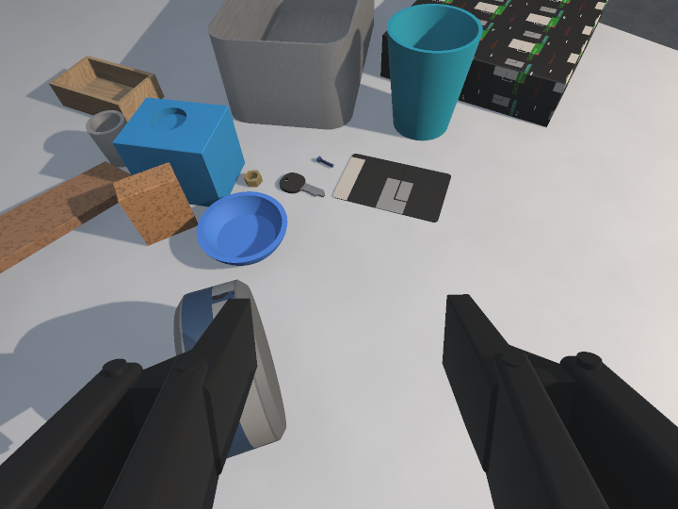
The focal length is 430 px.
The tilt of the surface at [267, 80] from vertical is 0 deg.
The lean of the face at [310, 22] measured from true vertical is 90 deg.
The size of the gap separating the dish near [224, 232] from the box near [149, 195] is 1 centimeter.
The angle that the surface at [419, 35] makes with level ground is 83 deg.
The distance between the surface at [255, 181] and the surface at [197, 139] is 6 centimeters.
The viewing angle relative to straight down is 35 deg.
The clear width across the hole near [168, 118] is 3 centimeters.
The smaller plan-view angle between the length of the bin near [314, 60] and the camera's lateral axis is 80 deg.
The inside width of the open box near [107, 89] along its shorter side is 4 centimeters.
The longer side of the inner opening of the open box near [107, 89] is 8 centimeters.
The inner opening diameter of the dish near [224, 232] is 6 centimeters.
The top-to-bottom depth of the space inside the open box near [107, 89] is 2 centimeters.
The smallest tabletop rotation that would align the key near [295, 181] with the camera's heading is 58 deg.
